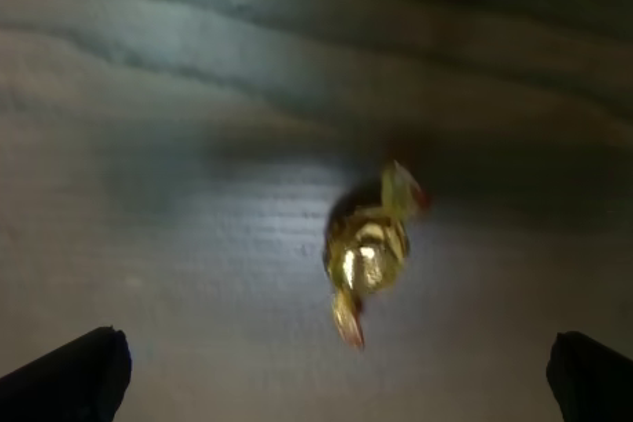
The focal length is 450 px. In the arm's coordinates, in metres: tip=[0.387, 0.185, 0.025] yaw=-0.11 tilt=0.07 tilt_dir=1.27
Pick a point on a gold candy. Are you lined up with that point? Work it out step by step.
Gold candy: pixel (367, 257)
Going straight down, the gripper lands at: (345, 276)
Offset right in the image ≈ 0.005 m
Offset up in the image ≈ 0.006 m
Image right, in the arm's axes = (cos(yaw), sin(yaw)) = (cos(-0.11), sin(-0.11)) = (0.994, -0.110)
Image up, in the arm's axes = (-sin(yaw), cos(yaw)) = (0.110, 0.994)
Move = offset right · image right + offset up · image up = 0.005 · (0.994, -0.110) + 0.006 · (0.110, 0.994) = (0.006, 0.005) m
New position = tip + move = (0.387, 0.185) + (0.006, 0.005) = (0.393, 0.190) m
Distance to move = √(0.006² + 0.005²) = 0.008 m
Lined up (within 0.02 m)? 0.008 < 0.02, so yes
